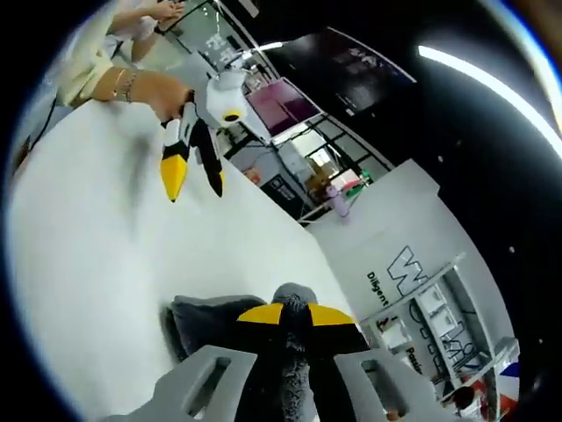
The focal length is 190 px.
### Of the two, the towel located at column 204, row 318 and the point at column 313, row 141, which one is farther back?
It's the point at column 313, row 141.

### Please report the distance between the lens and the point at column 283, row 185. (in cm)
The point at column 283, row 185 sits about 236.3 centimetres away.

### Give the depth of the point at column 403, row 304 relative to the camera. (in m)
The camera is 1.992 metres from the point at column 403, row 304.

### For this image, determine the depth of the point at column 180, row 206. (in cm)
It's roughly 25.6 centimetres from the lens.

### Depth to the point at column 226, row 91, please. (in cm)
19.9 centimetres, roughly.

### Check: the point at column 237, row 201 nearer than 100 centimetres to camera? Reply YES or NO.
YES

